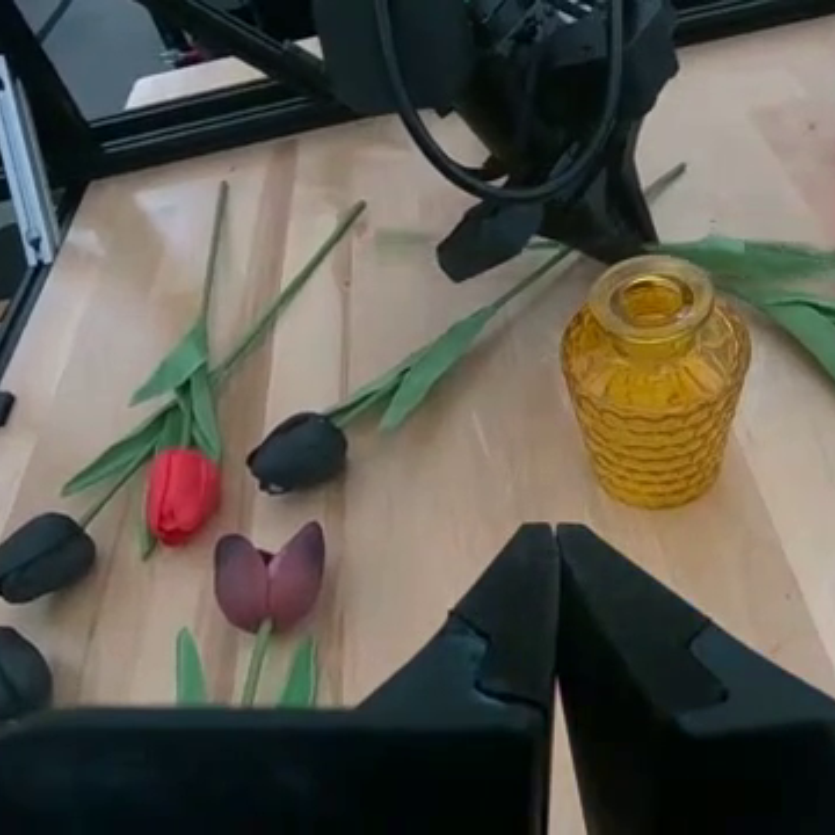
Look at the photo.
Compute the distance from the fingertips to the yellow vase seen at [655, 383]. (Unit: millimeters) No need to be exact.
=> 173 millimetres
